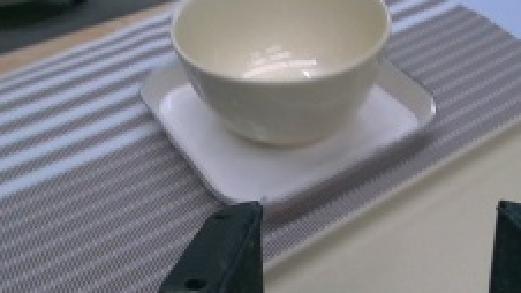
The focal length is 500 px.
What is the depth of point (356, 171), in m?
0.290
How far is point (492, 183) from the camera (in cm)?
28.4
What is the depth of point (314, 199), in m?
0.278
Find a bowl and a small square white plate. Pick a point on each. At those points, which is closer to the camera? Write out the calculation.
Bowl: at (277, 31), depth ≈ 32.3 cm
Small square white plate: at (247, 171), depth ≈ 29.2 cm
Comparison: 29.2 < 32.3
Closer to the camera: small square white plate
